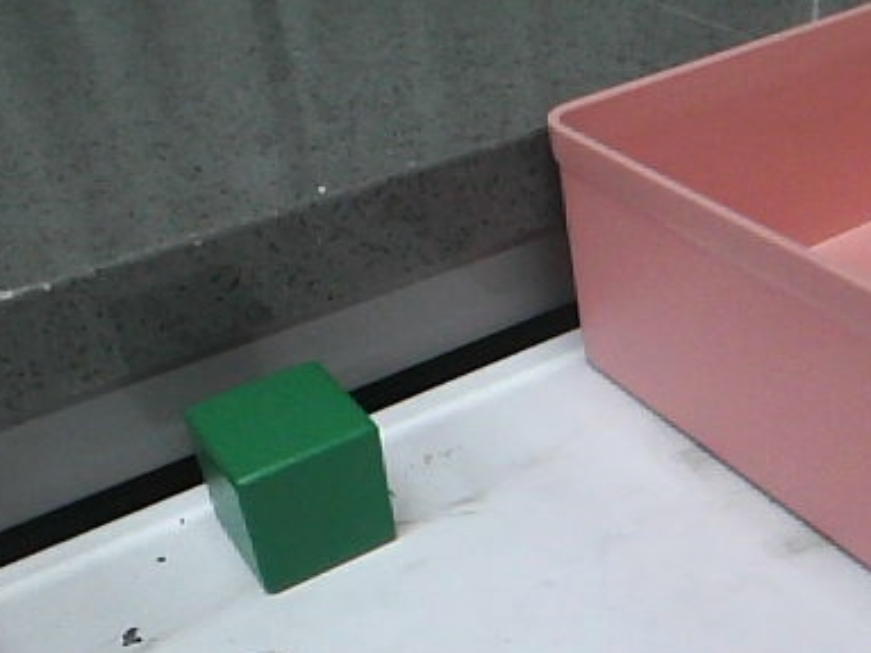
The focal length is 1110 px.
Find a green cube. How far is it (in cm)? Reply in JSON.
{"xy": [292, 463], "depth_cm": 34.3}
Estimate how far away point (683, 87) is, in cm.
41.8
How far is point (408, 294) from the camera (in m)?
0.42
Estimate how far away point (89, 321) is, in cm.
35.5
